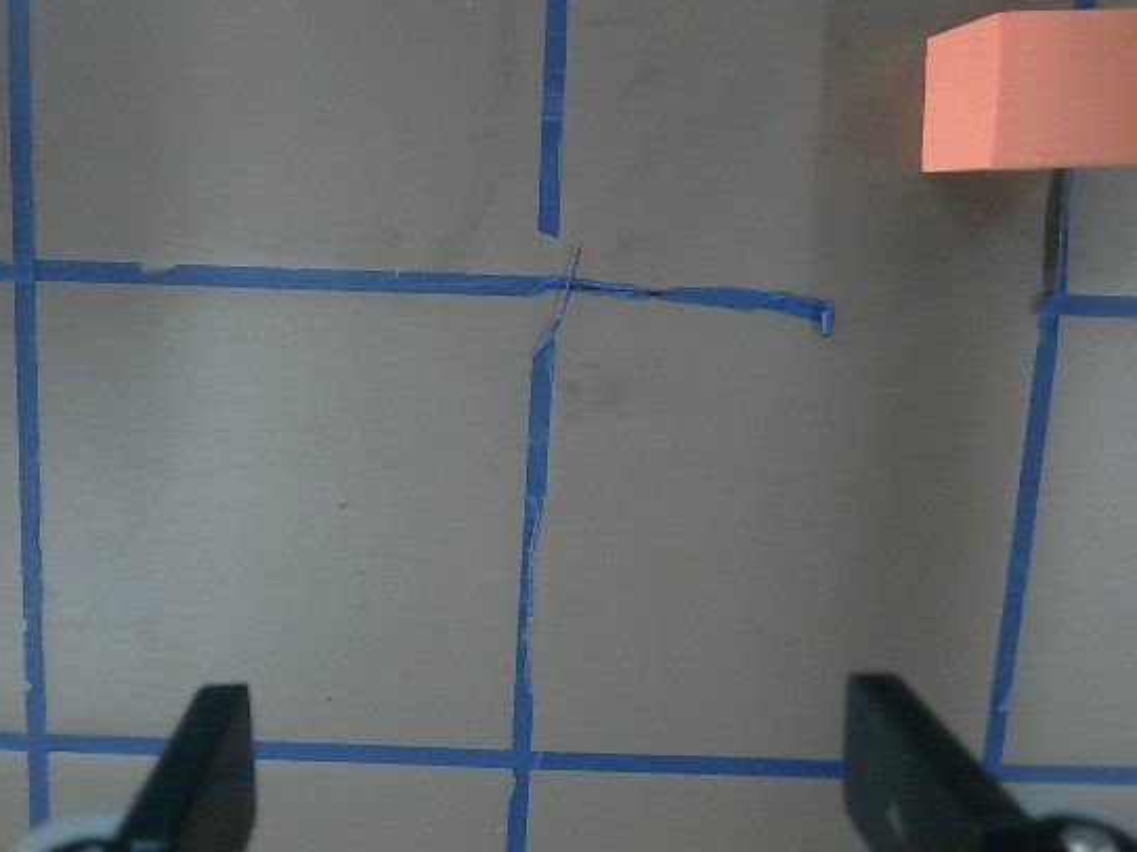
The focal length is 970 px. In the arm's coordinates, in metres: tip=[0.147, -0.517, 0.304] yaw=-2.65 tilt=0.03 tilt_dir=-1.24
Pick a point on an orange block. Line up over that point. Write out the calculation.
Orange block: at (1033, 91)
Where the gripper would land: (498, 423)
Error right in the picture ≈ 0.213 m
Error up in the picture ≈ 0.137 m
Picture right, in the arm's axes = (cos(yaw), sin(yaw)) = (cos(-2.65), sin(-2.65)) = (-0.882, -0.472)
Picture up, in the arm's axes = (-sin(yaw), cos(yaw)) = (0.472, -0.882)
Move = error right * picture right + error up * picture up = 0.213 * (-0.882, -0.472) + 0.137 * (0.472, -0.882) = (-0.123, -0.221) m
Target = tip + move = (0.147, -0.517) + (-0.123, -0.221) = (0.024, -0.738) m
Distance to move = sqrt((-0.123)^2 + (-0.221)^2) = 0.253 m
Lined up to begin with (within 0.02 m)? 0.253 >= 0.02, so no
